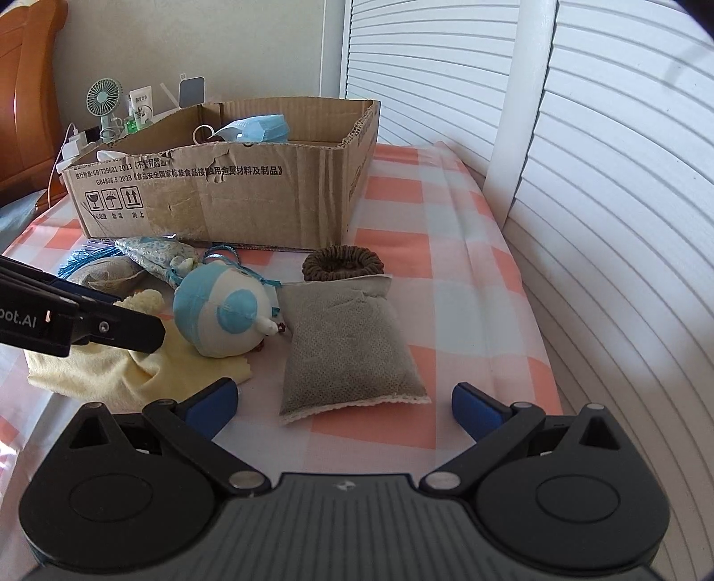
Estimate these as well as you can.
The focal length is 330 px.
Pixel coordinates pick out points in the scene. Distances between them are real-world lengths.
As the crow flies, point (x=411, y=167) to point (x=520, y=291) is 220 mm.
From the camera's viewpoint, the farther of point (x=340, y=438) and point (x=411, y=167) is point (x=411, y=167).
Along the camera's viewing axis, point (x=295, y=239) is 220 mm out.
Compared with point (x=390, y=372), point (x=520, y=291) is farther from the lens by 68 mm.
distance from point (x=295, y=239) to point (x=453, y=82) is roughly 398 mm
Out of point (x=607, y=258) and point (x=453, y=82), the one further from the camera is point (x=453, y=82).
The Euclidean distance from point (x=607, y=258) to point (x=340, y=438) measures 255 mm.
